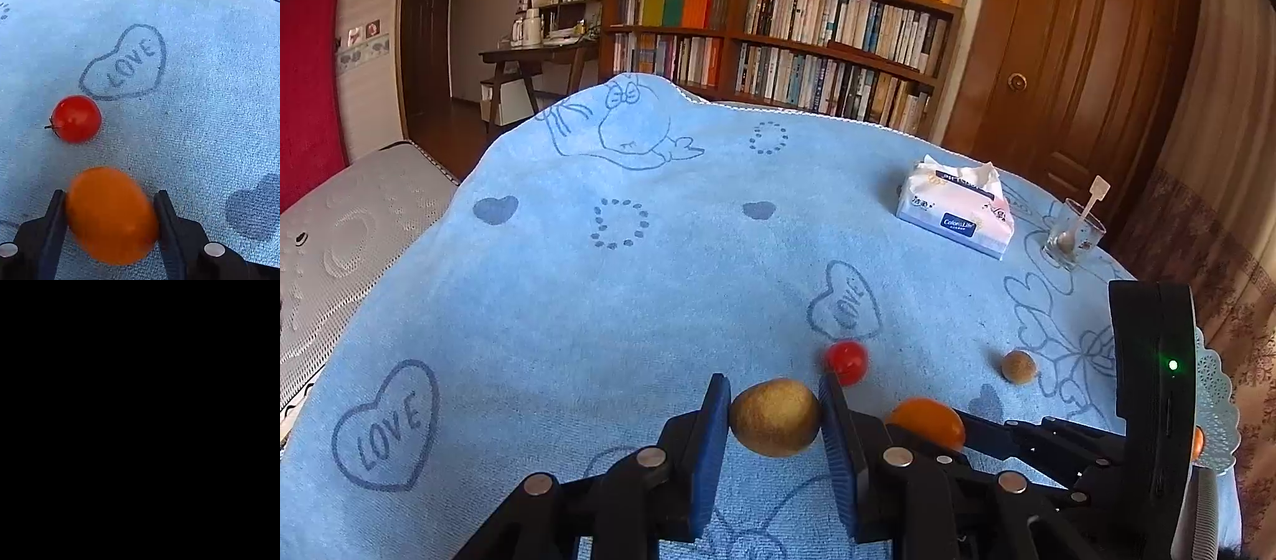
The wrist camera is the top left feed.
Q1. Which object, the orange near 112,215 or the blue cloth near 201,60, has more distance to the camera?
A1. blue cloth

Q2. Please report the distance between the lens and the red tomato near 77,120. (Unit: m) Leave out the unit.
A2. 0.147

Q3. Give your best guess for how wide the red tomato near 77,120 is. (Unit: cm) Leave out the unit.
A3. 2.9

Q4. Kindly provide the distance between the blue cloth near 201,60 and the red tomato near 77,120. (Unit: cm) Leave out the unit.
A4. 9.7

